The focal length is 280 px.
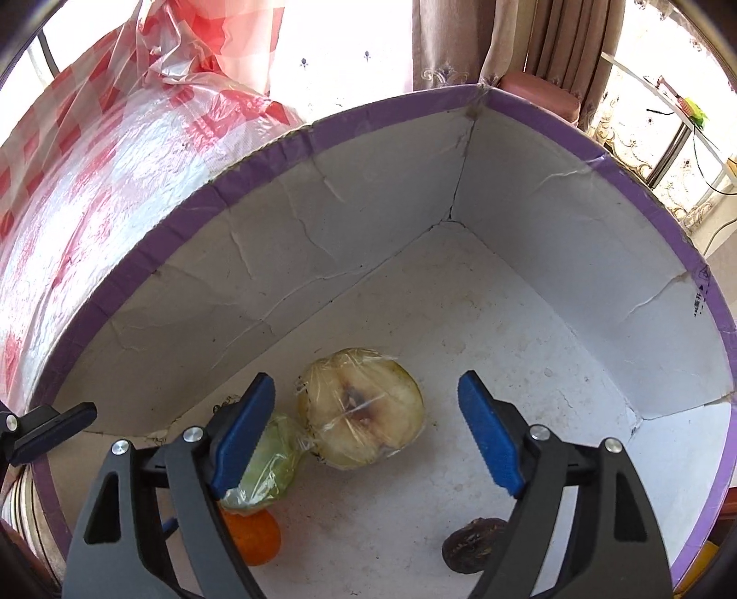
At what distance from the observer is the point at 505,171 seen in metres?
0.144

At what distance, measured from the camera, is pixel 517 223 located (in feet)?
0.539

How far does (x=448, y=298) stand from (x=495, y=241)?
58 millimetres

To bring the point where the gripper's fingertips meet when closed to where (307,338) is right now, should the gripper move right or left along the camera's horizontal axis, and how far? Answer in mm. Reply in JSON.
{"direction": "left", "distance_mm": 39}

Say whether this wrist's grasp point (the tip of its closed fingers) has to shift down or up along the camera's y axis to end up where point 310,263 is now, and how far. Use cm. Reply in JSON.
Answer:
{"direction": "up", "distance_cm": 5.8}

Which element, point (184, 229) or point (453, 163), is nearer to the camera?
point (184, 229)

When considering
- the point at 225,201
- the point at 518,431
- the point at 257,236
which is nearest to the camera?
the point at 518,431

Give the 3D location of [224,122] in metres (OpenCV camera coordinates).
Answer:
(-0.071, -0.089, 0.106)

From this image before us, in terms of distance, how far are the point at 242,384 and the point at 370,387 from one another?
0.297 feet

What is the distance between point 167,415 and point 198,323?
8.7cm

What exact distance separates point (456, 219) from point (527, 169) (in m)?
0.079

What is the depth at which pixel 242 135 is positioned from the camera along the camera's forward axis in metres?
0.098

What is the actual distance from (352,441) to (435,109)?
0.162m

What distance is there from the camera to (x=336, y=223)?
140 millimetres

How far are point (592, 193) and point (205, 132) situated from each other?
0.204m

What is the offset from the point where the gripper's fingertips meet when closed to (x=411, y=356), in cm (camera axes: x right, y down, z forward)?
(2.6, -0.4, 4.1)

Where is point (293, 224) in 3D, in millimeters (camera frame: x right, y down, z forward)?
(-33, -35, 122)

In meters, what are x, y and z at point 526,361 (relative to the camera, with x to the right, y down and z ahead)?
(0.104, 0.038, 0.162)

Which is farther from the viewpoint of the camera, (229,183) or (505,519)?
(505,519)

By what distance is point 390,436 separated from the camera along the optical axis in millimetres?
121

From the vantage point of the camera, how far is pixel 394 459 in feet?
0.475

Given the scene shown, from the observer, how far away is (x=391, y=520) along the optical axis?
12.9 cm

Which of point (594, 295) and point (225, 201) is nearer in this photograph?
point (225, 201)

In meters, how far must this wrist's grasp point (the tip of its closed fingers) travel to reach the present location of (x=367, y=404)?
0.011

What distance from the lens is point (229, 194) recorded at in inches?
3.58

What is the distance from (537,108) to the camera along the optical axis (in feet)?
0.325

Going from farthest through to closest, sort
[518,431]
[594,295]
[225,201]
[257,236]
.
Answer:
[594,295]
[257,236]
[225,201]
[518,431]
